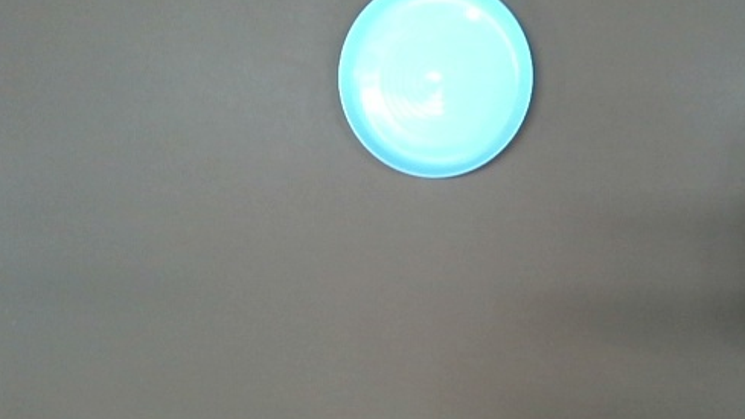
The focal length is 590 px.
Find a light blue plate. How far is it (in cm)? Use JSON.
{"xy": [434, 66], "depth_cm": 56.7}
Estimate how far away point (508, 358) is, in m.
0.61
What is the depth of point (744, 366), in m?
0.60
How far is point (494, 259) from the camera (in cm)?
59.9
